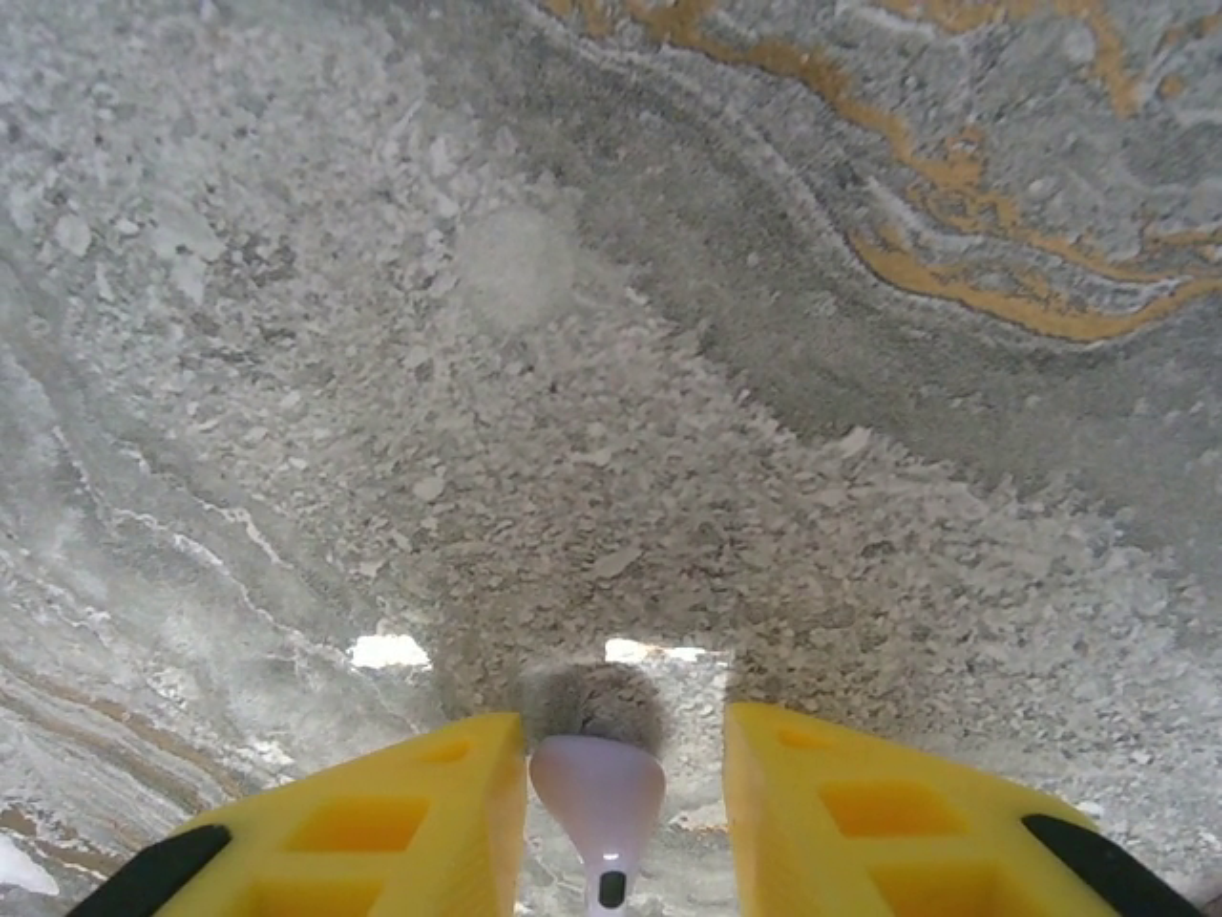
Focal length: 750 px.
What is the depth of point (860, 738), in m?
0.079
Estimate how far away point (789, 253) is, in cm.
7.2
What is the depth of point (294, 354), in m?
0.081
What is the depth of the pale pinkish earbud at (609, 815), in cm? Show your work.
Physical size ≈ 1.3 cm
Endpoints: (568, 833), (663, 793)
Size in the image = sqrt((663 - 568)^2 + (833 - 793)^2) = 103 px
Distance from the camera = focal length * physical size / size in the image = 750 * 1.3 / 103 = 9.5 cm
